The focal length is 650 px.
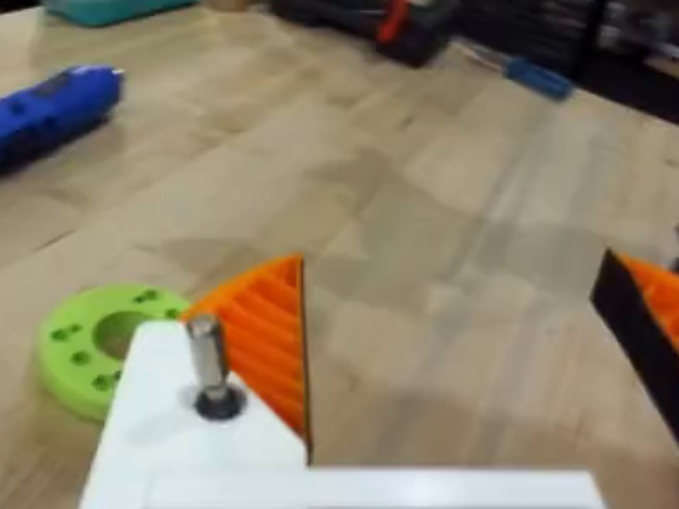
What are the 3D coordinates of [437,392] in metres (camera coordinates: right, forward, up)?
(0.058, 0.396, -0.083)

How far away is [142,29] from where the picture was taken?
0.729 metres

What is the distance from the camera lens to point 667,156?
78.1 centimetres

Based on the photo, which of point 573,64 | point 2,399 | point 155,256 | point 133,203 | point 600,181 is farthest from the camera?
point 573,64

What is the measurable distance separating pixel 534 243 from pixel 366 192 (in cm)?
14.9

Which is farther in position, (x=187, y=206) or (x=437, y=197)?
(x=437, y=197)

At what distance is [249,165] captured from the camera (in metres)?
0.547

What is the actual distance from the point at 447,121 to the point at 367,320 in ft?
1.190

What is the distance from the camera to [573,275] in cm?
53.5

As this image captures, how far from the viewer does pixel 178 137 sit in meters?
0.556

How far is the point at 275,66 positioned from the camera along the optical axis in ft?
2.411

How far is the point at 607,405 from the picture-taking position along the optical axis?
42.4 cm

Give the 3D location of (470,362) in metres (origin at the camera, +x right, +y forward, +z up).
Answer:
(0.084, 0.424, -0.070)

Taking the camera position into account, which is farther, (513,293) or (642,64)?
(642,64)

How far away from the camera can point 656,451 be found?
15.83 inches

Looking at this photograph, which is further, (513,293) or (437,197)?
(437,197)

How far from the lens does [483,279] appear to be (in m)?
0.500

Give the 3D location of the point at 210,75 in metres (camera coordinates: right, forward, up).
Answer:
(-0.137, 0.671, 0.189)

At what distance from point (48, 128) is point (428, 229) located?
307 mm

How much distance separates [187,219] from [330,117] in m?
0.244

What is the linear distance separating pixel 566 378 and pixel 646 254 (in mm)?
215

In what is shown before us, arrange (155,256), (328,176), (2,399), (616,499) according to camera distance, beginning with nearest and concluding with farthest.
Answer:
(2,399)
(616,499)
(155,256)
(328,176)

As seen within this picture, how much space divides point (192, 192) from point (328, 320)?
159 millimetres
